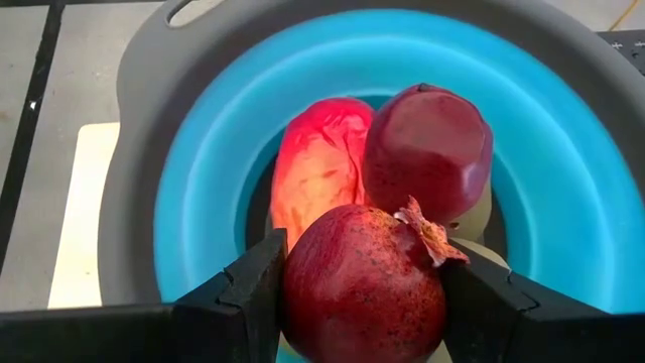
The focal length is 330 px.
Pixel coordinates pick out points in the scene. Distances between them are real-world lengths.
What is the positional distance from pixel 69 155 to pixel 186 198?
52.72 inches

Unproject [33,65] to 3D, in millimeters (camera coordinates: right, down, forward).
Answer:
(-1129, -464, 1252)

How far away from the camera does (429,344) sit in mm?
76

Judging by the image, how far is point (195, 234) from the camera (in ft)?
0.436

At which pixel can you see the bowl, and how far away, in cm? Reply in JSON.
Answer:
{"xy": [563, 182], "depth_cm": 14.1}

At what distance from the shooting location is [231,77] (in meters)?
0.139

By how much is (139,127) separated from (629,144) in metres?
0.181

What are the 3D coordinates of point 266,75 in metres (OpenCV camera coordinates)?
(-0.027, -0.050, 0.148)

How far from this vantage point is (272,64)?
0.148m

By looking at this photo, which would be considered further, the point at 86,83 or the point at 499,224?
the point at 86,83

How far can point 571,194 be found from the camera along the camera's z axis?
13.8 cm

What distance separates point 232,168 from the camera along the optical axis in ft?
0.503

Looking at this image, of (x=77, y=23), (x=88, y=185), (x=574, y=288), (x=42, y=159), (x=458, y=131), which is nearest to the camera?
(x=458, y=131)

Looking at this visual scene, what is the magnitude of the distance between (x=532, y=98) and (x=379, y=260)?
0.392ft

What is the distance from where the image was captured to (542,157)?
0.147m

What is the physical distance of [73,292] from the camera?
29.5 cm

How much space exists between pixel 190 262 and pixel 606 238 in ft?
0.533

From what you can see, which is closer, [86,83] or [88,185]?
[88,185]
